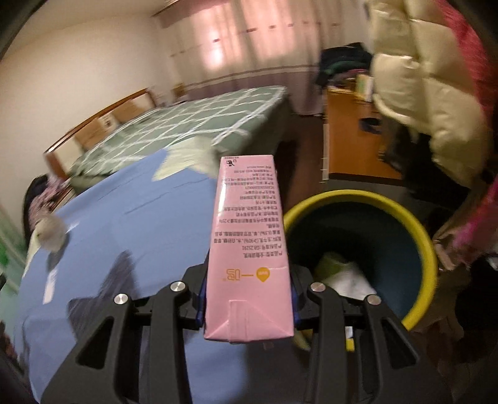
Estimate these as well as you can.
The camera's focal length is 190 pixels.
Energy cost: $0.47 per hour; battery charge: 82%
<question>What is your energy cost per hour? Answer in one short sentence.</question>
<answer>My energy cost is $0.47 per hour.</answer>
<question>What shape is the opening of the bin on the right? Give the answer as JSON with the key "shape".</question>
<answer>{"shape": "round"}</answer>
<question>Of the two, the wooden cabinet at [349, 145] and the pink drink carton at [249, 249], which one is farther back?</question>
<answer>The wooden cabinet.</answer>
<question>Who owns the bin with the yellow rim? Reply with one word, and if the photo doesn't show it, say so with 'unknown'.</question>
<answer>Unknown</answer>
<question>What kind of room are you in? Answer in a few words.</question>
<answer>A bedroom</answer>
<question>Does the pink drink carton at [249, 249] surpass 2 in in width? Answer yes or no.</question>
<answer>No.</answer>
